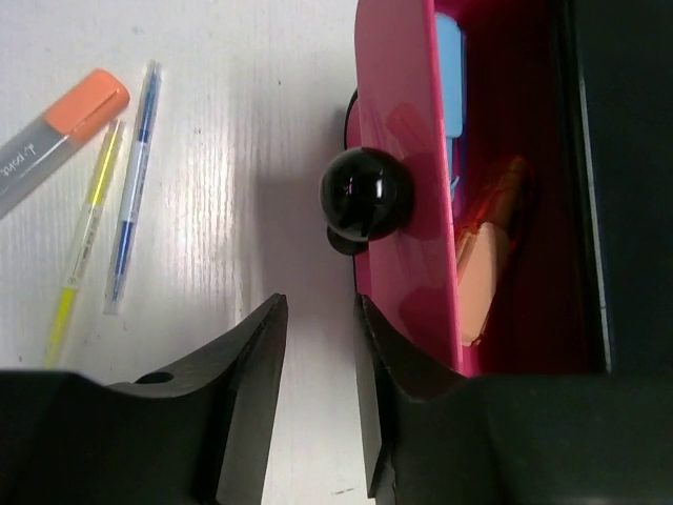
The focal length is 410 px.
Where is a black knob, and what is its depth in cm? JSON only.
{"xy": [365, 186], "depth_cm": 12.7}
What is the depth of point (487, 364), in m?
0.170
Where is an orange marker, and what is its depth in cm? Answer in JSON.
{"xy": [43, 146], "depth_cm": 21.9}
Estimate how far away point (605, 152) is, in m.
0.134
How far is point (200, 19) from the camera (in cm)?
26.7
